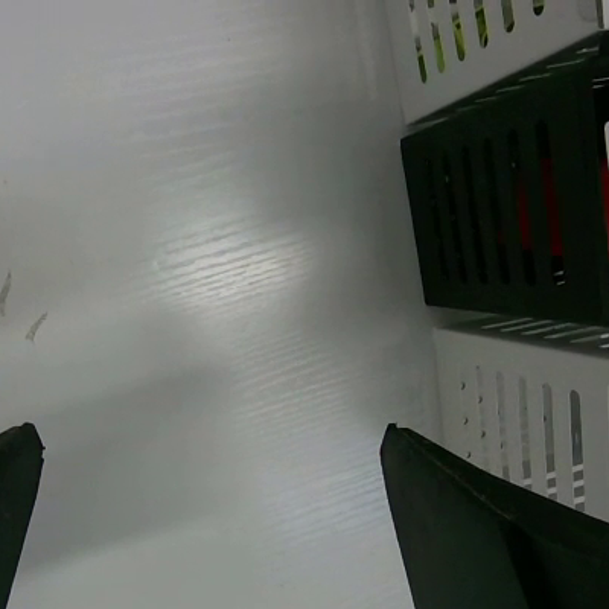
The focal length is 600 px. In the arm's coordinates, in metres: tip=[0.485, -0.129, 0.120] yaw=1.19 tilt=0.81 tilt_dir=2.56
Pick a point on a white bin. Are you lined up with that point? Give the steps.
White bin: at (597, 422)
Spot straight below the gripper: (168, 390)
Offset right in the image ~ 0.123 m
Offset up in the image ~ -0.003 m
Image right, in the arm's axes = (cos(yaw), sin(yaw)) = (cos(1.19), sin(1.19)) = (0.372, 0.928)
Image up, in the arm's axes = (-sin(yaw), cos(yaw)) = (-0.928, 0.372)
Move = offset right * image right + offset up * image up = 0.123 * (0.372, 0.928) + (-0.003) * (-0.928, 0.372) = (0.049, 0.113) m
New position = tip + move = (0.485, -0.129) + (0.049, 0.113) = (0.534, -0.016) m
Length of the move = sqrt(0.049**2 + 0.113**2) = 0.123 m
Lined up (within 0.02 m)? 0.123 >= 0.02, so no
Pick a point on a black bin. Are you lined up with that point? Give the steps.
Black bin: at (542, 221)
Spot straight below the gripper: (168, 390)
Offset right in the image ~ 0.110 m
Offset up in the image ~ 0.060 m
Image right, in the arm's axes = (cos(yaw), sin(yaw)) = (cos(1.19), sin(1.19)) = (0.372, 0.928)
Image up, in the arm's axes = (-sin(yaw), cos(yaw)) = (-0.928, 0.372)
Move = offset right * image right + offset up * image up = 0.110 * (0.372, 0.928) + 0.060 * (-0.928, 0.372) = (-0.015, 0.124) m
New position = tip + move = (0.485, -0.129) + (-0.015, 0.124) = (0.470, -0.005) m
Length of the move = sqrt((-0.015)**2 + 0.124**2) = 0.125 m
Lined up (within 0.02 m)? 0.125 >= 0.02, so no
